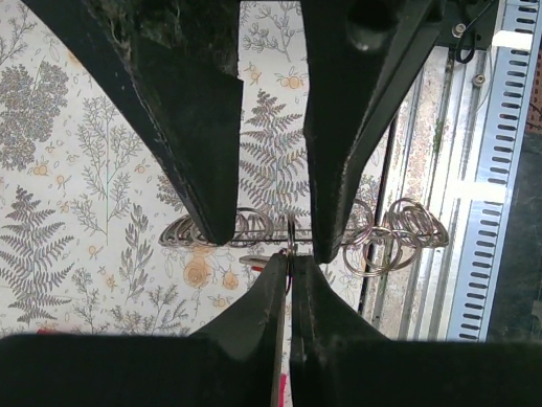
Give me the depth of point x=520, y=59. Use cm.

approx. 40 centimeters

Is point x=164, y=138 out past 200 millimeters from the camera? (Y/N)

N

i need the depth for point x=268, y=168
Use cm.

approx. 44 centimeters

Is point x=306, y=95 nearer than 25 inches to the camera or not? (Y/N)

Y

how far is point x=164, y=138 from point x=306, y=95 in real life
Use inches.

approx. 14 inches

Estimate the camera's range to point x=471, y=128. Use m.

approx. 0.41 meters

